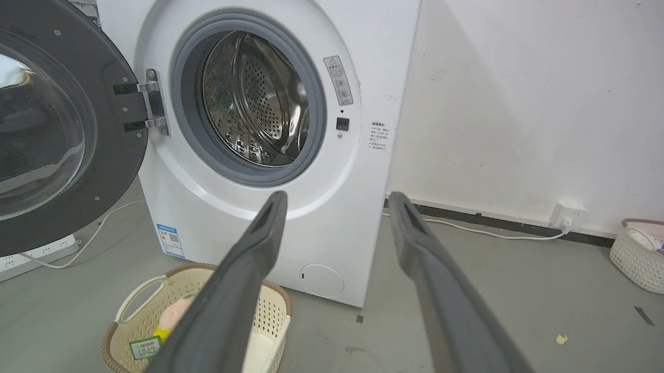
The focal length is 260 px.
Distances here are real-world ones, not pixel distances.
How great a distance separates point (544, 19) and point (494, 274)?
0.77 m

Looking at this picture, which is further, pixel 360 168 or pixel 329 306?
pixel 329 306

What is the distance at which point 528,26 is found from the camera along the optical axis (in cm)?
71.9

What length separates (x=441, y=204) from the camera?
40.28 inches

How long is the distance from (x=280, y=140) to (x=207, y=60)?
39.7 centimetres

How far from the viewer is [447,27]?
0.77 meters

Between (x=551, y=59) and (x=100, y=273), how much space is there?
146.6 centimetres

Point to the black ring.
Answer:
(119, 166)

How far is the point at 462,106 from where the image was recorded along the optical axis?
856 millimetres

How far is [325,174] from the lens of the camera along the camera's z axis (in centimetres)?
50.8

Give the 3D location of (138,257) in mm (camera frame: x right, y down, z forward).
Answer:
(-594, 228, 764)

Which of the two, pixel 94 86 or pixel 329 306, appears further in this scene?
pixel 329 306

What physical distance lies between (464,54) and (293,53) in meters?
0.63

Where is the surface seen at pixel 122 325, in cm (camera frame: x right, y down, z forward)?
(-37.5, 25.5, 43.7)

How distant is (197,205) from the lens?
616 millimetres

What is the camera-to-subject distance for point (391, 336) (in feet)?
1.98

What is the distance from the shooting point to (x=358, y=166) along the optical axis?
46.3 cm

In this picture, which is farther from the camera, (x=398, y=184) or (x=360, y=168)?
(x=398, y=184)
